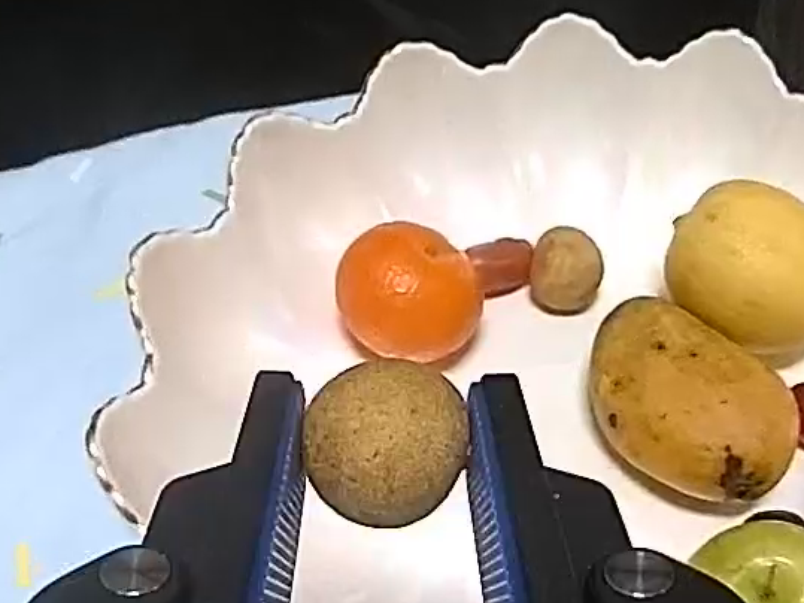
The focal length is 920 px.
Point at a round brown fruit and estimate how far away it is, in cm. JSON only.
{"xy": [382, 439], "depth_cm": 10.9}
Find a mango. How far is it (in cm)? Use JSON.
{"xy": [689, 403], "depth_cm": 23.7}
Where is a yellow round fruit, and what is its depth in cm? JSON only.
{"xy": [751, 267], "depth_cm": 25.8}
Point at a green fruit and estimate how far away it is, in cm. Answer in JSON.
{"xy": [768, 575], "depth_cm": 18.5}
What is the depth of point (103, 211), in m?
0.364
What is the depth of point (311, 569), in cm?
23.3
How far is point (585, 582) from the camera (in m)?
0.078
